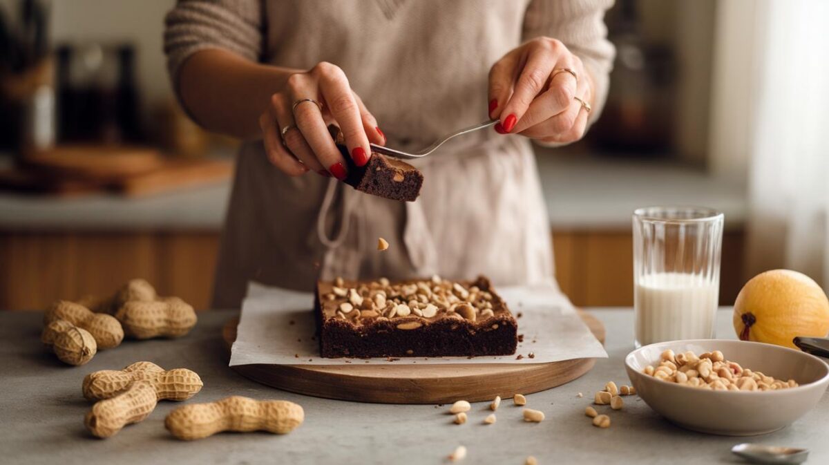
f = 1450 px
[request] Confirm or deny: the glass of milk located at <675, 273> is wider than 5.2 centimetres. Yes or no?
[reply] yes
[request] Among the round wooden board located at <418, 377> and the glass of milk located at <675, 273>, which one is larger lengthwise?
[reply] the round wooden board
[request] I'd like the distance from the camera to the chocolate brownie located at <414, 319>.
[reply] 120 centimetres
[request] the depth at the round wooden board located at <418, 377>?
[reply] 115 centimetres
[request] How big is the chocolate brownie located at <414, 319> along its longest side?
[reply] 17 centimetres
